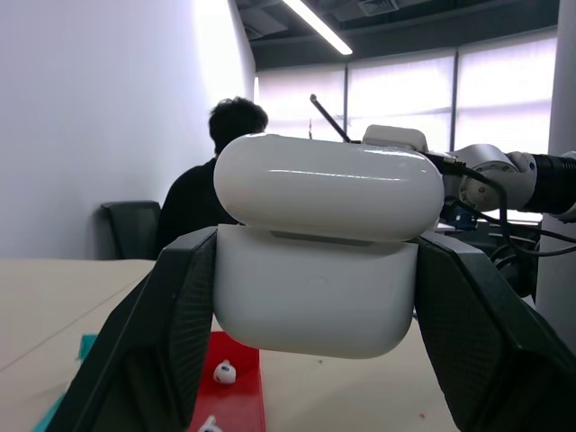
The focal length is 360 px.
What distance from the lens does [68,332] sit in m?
0.41

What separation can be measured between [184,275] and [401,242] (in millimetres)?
52

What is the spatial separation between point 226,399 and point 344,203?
262 millimetres

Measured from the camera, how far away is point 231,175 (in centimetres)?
8.1

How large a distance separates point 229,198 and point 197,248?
14mm

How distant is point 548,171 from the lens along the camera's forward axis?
1.089 feet

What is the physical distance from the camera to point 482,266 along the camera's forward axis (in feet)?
0.23

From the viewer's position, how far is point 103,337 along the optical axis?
0.209 feet

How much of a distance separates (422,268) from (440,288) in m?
0.01

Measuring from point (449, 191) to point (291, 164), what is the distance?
306mm

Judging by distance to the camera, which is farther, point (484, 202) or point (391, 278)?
point (484, 202)

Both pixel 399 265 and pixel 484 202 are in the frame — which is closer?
pixel 399 265

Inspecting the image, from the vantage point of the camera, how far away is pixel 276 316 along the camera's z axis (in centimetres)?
8.6

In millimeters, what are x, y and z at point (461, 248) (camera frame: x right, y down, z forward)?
(39, 7, 80)

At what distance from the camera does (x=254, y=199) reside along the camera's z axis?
8.0cm

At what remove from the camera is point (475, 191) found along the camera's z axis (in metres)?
0.33

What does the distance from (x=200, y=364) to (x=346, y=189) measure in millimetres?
50

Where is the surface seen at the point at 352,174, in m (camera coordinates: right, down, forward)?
(0.014, -0.010, 0.079)

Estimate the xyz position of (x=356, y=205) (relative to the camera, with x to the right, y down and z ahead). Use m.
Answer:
(0.015, -0.003, 0.078)

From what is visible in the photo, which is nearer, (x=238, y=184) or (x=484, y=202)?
(x=238, y=184)

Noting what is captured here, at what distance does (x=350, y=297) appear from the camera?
0.278ft
